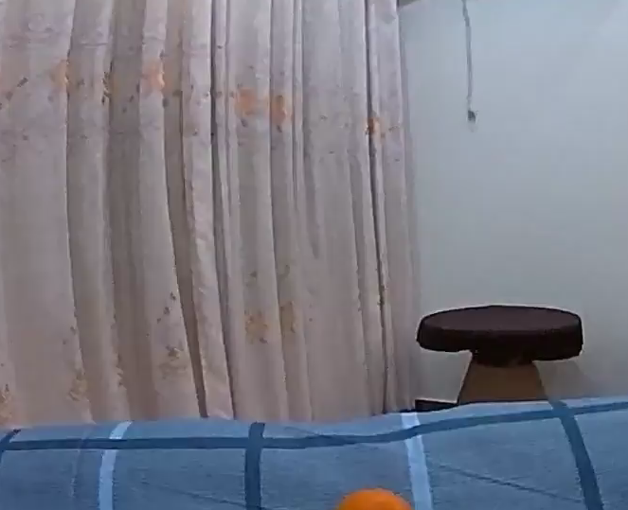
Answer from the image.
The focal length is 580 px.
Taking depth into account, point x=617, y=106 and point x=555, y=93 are 0.27 m apart.
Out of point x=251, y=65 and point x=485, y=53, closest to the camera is point x=251, y=65.
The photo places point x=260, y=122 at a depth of 1.83 m.
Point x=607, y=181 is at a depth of 2.22 m.
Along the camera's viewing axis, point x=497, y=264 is 2.51 m out.
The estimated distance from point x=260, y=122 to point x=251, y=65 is 0.19 m.
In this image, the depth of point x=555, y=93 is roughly 2.32 m.
